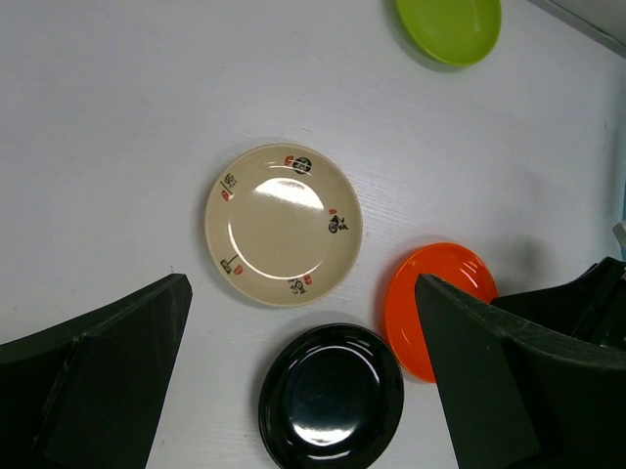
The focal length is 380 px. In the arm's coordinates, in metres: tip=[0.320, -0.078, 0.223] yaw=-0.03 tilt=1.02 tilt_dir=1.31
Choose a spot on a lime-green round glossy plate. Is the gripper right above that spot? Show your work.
Lime-green round glossy plate: at (457, 31)
Where the gripper would land: (229, 278)
Error right in the image ≈ 0.258 m
Error up in the image ≈ 0.288 m
Image right, in the arm's axes = (cos(yaw), sin(yaw)) = (cos(-0.03), sin(-0.03)) = (1.000, -0.030)
Image up, in the arm's axes = (-sin(yaw), cos(yaw)) = (0.030, 1.000)
Move = error right × image right + error up × image up = 0.258 × (1.000, -0.030) + 0.288 × (0.030, 1.000) = (0.267, 0.280) m
Goal = tip + move = (0.320, -0.078) + (0.267, 0.280) = (0.587, 0.202) m
Distance to move = √(0.267² + 0.280²) = 0.387 m
Lined up (within 0.02 m)? 0.387 ≥ 0.02, so no
